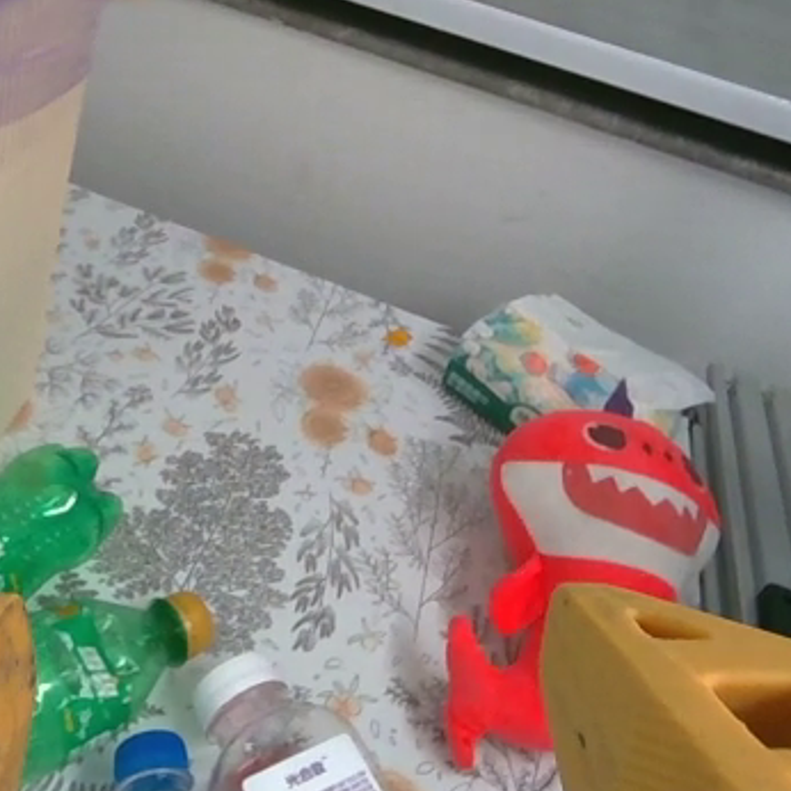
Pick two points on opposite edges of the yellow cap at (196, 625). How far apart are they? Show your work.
Actual span ≈ 2.7 cm
Endpoints: (184, 592), (205, 650)
Span in pixels = √((205 − 184)² + (650 − 592)²) = 62 px
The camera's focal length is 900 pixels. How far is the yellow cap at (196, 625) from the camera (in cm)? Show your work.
Distance = focal length × actual span / span in pixels = 900 × 2.7 / 62 = 39.2 cm
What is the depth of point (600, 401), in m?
0.573
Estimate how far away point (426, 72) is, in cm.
74.8
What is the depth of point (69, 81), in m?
0.389
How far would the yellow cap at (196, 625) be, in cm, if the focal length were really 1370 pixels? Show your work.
Distance = focal length × actual span / span in pixels = 1370 × 2.7 / 62 = 59.7 cm
